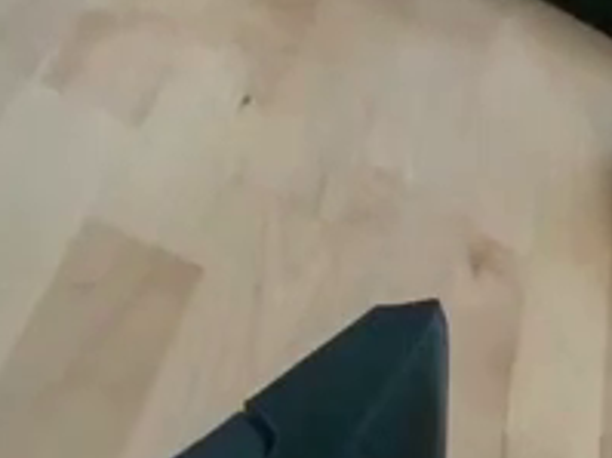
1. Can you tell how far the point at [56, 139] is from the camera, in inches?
~16.5 inches
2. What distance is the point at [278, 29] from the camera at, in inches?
~19.6 inches
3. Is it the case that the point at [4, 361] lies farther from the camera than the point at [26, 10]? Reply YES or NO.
NO
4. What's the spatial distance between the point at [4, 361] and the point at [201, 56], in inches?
~6.7 inches
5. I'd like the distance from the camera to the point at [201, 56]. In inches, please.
~18.5 inches
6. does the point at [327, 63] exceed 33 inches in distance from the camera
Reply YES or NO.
NO
